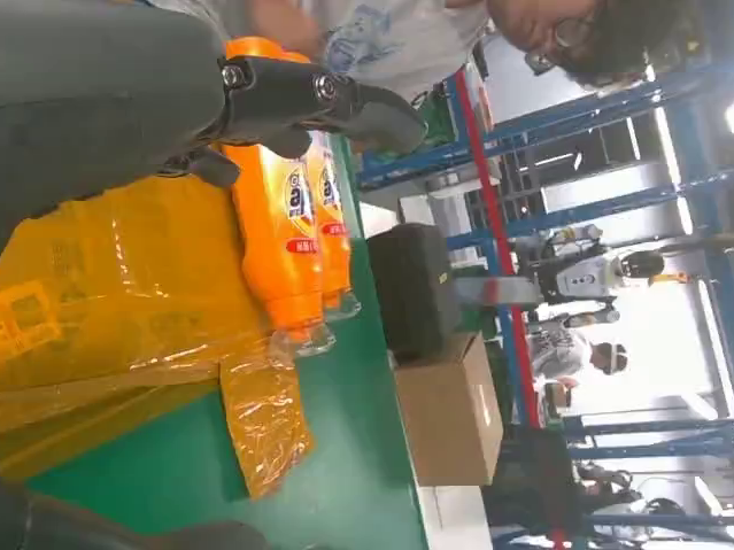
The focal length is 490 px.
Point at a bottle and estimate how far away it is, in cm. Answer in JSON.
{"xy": [270, 191], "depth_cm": 44.2}
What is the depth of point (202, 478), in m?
0.379
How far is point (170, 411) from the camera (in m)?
0.363
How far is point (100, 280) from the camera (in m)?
0.316
